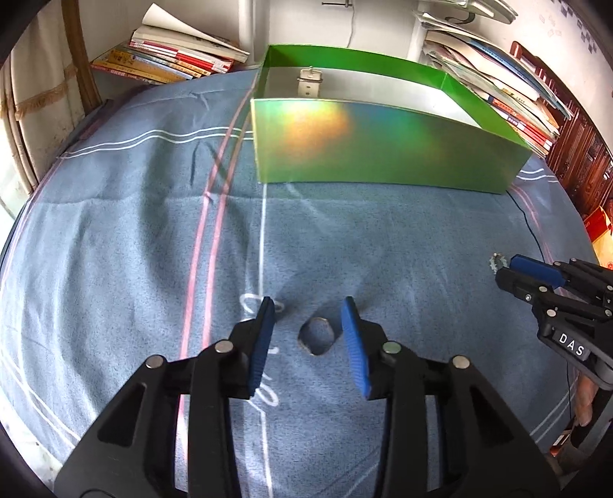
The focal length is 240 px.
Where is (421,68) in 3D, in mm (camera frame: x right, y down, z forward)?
(172, -261, 248)

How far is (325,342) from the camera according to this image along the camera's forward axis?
122 mm

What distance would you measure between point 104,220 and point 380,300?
0.770 feet

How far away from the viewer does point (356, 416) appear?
0.324 feet

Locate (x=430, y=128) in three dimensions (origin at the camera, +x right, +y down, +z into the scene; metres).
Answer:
(0.089, -0.082, 0.138)

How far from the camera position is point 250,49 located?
1.121ft

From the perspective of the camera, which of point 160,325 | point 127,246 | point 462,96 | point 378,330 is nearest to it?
point 378,330

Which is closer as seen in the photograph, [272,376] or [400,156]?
[272,376]

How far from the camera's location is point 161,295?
0.413 ft

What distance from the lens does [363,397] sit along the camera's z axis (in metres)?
0.105

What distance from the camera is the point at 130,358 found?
101mm

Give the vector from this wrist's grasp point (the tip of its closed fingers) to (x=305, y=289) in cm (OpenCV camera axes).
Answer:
(0.0, -0.7, 0.7)

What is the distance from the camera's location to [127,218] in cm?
15.5

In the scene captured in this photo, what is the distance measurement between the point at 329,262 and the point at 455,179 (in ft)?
0.498

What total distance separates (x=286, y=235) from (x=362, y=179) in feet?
0.264

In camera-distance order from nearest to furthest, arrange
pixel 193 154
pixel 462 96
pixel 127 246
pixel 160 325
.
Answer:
pixel 160 325, pixel 127 246, pixel 193 154, pixel 462 96

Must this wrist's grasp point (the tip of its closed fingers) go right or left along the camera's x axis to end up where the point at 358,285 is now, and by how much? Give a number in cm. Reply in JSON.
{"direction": "right", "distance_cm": 3.2}

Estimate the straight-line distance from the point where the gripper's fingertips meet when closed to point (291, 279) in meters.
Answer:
0.019

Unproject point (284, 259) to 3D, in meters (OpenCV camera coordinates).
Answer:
(-0.014, 0.010, 0.147)

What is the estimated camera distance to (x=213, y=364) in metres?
0.066

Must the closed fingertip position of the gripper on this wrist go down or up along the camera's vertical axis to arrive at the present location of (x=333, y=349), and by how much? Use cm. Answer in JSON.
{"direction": "down", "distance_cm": 2.4}

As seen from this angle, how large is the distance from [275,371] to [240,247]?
0.080m

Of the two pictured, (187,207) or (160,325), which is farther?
(187,207)

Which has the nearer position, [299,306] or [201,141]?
[299,306]

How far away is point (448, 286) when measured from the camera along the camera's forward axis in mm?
143

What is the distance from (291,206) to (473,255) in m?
0.154

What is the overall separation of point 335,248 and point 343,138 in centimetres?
7.5
